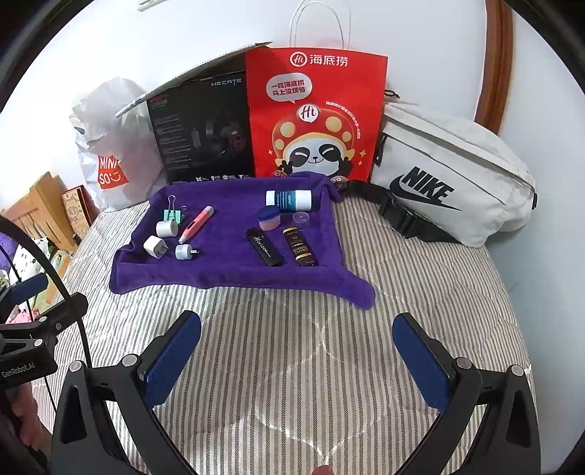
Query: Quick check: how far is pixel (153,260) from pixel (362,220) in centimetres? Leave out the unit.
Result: 36
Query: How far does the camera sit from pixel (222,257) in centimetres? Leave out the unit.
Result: 32
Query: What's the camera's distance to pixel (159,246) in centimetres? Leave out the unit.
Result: 31
